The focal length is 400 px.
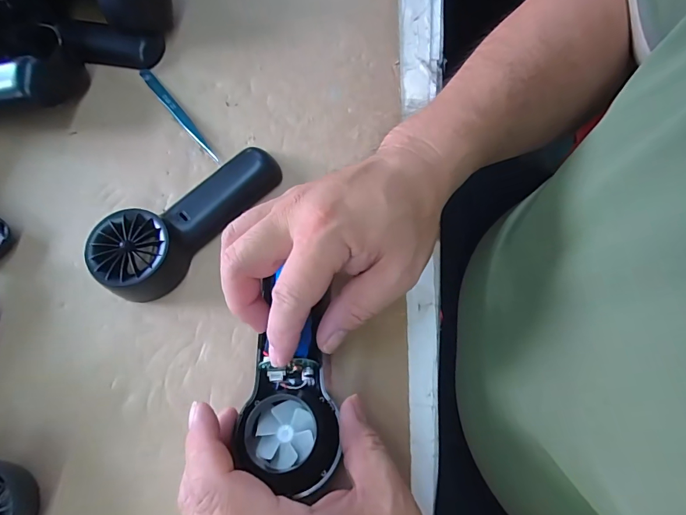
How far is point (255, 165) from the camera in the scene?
310 mm

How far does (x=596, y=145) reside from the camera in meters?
0.250

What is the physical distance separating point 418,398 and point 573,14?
0.904ft

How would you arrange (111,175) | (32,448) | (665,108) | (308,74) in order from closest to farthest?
(665,108) < (32,448) < (111,175) < (308,74)

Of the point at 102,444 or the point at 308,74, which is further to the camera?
the point at 308,74

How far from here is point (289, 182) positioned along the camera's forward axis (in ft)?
1.051

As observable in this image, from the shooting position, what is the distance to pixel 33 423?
0.260 metres

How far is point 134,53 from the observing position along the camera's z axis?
363 millimetres

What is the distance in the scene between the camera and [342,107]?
34.4 centimetres

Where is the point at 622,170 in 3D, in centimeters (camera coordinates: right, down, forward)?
(15.2, -4.7, 21.8)

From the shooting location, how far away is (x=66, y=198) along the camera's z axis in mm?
316

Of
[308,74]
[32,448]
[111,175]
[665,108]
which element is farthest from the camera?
[308,74]

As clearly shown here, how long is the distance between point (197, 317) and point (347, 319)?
120 millimetres

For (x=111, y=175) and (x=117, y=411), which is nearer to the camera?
(x=117, y=411)

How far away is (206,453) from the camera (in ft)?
0.597

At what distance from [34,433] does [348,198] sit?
0.252 m

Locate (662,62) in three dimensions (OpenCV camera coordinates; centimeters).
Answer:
(18.1, -11.1, 22.8)

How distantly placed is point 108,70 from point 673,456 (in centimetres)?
47.2

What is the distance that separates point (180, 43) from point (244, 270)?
0.889 feet

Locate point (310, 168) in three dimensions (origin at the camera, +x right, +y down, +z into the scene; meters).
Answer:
(-0.027, -0.072, 0.325)

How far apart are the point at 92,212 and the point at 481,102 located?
295 millimetres

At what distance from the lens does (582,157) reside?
258 millimetres

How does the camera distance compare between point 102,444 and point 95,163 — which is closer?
point 102,444
